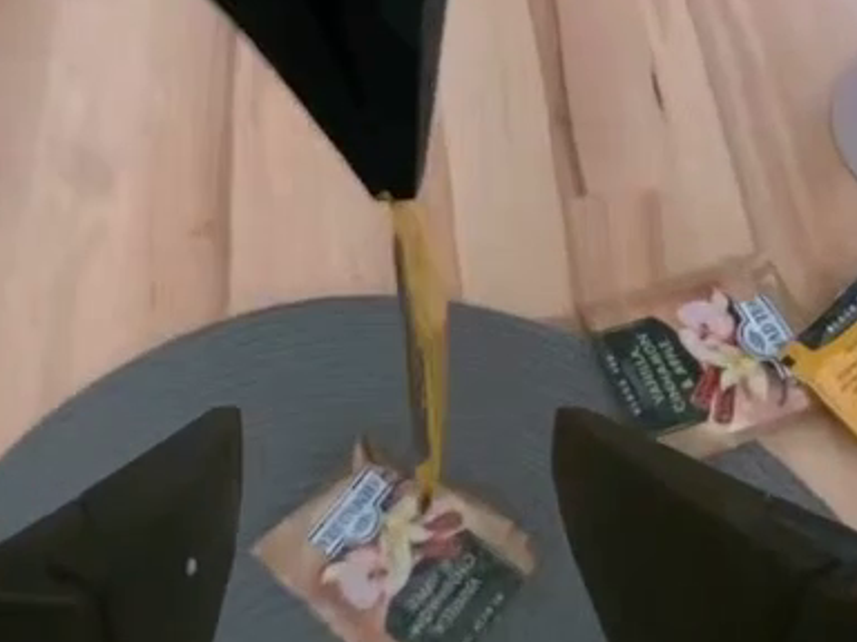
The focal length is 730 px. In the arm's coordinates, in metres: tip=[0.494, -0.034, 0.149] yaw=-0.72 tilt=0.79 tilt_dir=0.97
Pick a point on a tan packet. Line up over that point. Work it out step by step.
Tan packet: at (405, 576)
Spot straight below the gripper: (419, 545)
Offset right in the picture ≈ -0.005 m
Offset up in the picture ≈ -0.010 m
Picture right, in the arm's axes = (cos(yaw), sin(yaw)) = (cos(-0.72), sin(-0.72)) = (0.752, -0.659)
Picture up, in the arm's axes = (-sin(yaw), cos(yaw)) = (0.659, 0.752)
Move = offset right × picture right + offset up × picture up = -0.005 × (0.752, -0.659) + (-0.010) × (0.659, 0.752) = (-0.010, -0.004) m
Target = tip + move = (0.494, -0.034) + (-0.010, -0.004) = (0.484, -0.038) m
Length of the move = √((-0.010)² + (-0.004)²) = 0.011 m
Lined up already (within 0.02 m)? 0.011 < 0.02, so yes
